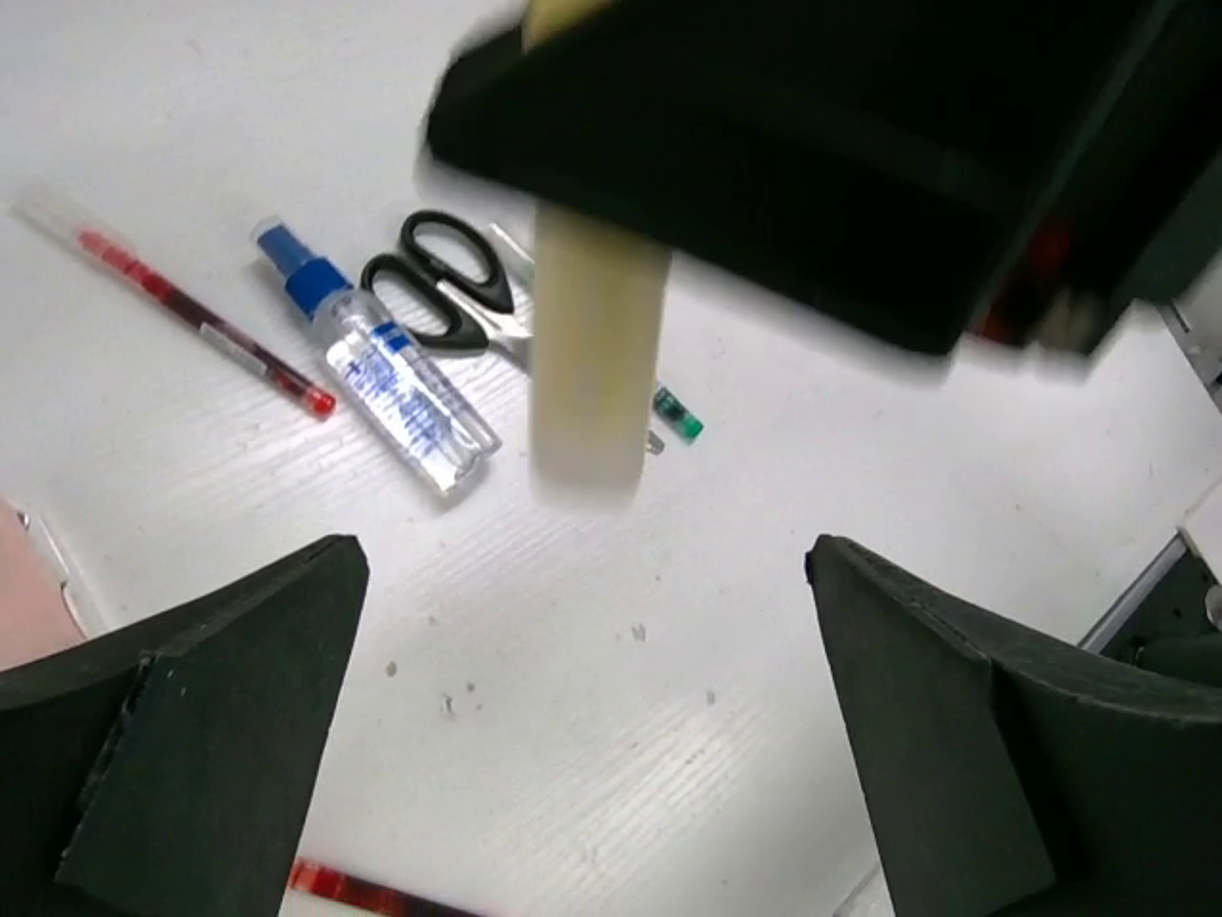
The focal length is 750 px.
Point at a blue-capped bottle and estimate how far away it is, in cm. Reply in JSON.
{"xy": [405, 396], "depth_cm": 29.7}
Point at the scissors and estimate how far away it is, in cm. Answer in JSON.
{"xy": [472, 306], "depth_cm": 34.1}
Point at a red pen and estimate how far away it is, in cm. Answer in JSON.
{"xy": [44, 209], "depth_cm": 28.9}
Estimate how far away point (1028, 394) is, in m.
0.47
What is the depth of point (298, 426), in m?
0.30
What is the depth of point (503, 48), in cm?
9.9
